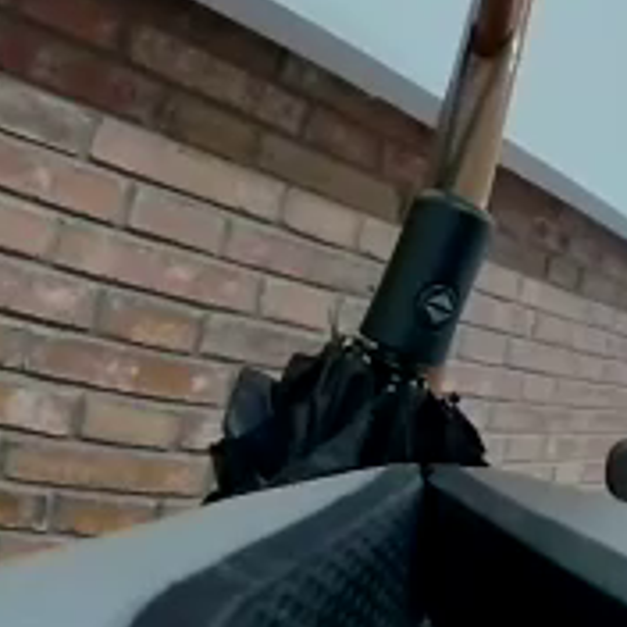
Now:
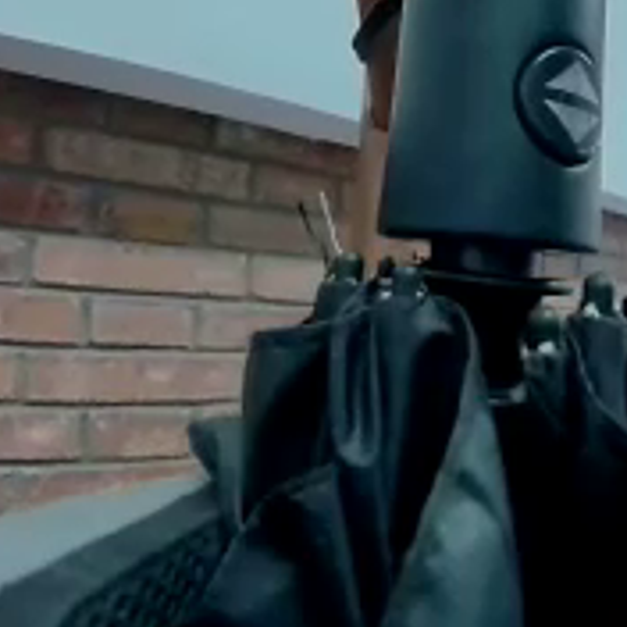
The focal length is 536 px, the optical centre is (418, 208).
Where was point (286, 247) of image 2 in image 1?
[323, 188]
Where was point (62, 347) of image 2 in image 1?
[100, 223]
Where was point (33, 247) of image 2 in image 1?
[97, 126]
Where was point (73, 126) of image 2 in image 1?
[159, 27]
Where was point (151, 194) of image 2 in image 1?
[214, 106]
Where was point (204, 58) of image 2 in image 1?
out of view
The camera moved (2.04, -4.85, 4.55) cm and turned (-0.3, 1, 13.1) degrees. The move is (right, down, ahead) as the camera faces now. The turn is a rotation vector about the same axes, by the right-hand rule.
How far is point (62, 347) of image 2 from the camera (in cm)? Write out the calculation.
In image 1: (100, 223)
Lens distortion: too large to triangulate
Estimated depth ≈ 47.4 cm
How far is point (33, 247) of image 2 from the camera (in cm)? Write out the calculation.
In image 1: (97, 126)
Lens distortion: too large to triangulate
Estimated depth ≈ 47.1 cm
